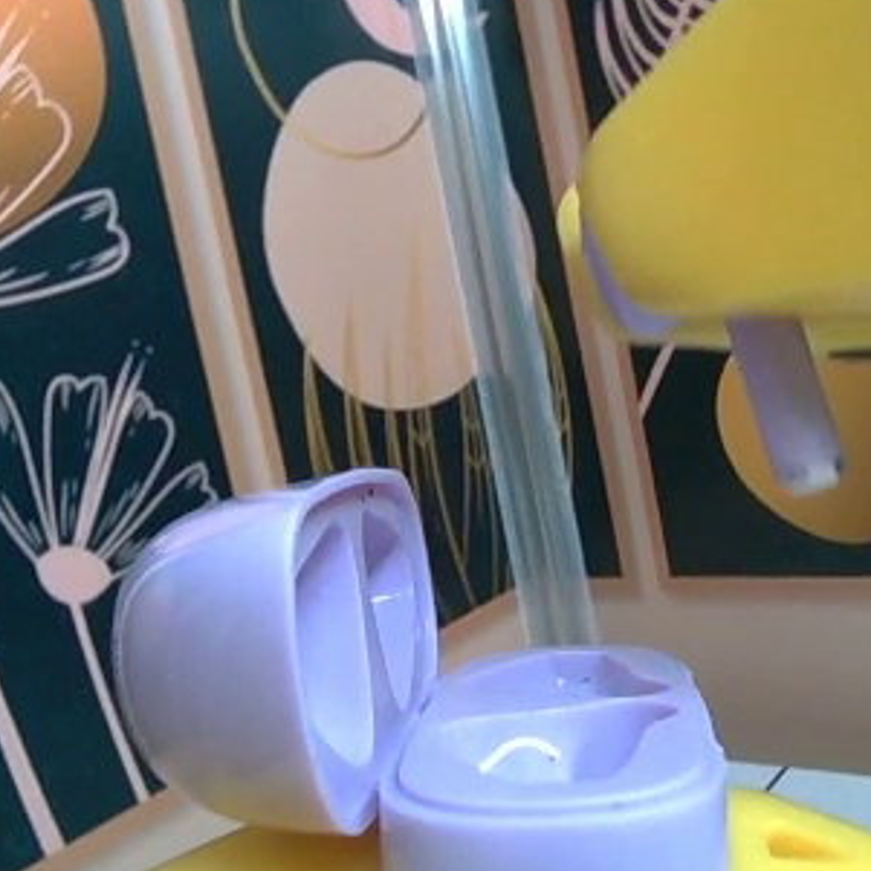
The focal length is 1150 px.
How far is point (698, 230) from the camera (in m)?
0.09
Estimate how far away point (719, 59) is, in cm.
8.3
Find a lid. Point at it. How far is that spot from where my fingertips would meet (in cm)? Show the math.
Where the fingertips would meet: pixel (572, 842), depth ≈ 9.4 cm
Lid: pixel (276, 638), depth ≈ 6.8 cm
Ahead = object depth - fingertip depth = 6.8 - 9.4 = -2.6 cm
Right of the fingertips ≈ -1.8 cm
Down from the fingertips ≈ -2.2 cm
Distance = √(ahead² + right² + down²) = √((-2.6)² + (-1.8)² + (-2.2)²) = 3.9 cm
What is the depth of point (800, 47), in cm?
8.0
